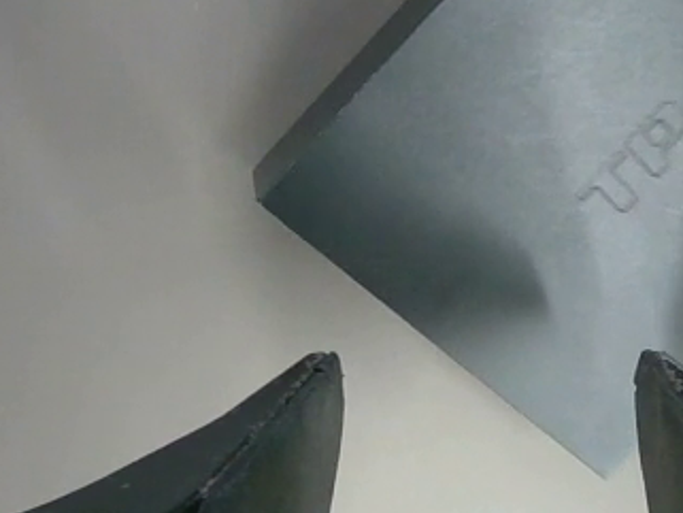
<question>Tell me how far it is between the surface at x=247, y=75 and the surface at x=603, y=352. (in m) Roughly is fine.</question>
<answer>0.09 meters</answer>
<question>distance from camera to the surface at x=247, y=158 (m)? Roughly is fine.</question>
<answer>Around 0.17 meters.</answer>
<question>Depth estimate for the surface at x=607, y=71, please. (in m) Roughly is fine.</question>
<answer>I'd estimate 0.15 meters.</answer>
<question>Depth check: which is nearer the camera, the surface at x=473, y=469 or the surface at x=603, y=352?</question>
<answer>The surface at x=603, y=352 is closer.</answer>
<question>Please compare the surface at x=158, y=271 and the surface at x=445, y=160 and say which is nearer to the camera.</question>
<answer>The surface at x=445, y=160 sits closer.</answer>
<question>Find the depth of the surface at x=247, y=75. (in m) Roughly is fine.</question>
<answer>Its depth is about 0.16 meters.</answer>
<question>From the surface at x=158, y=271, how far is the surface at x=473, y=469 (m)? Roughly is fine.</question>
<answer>Best guess: 0.09 meters.</answer>
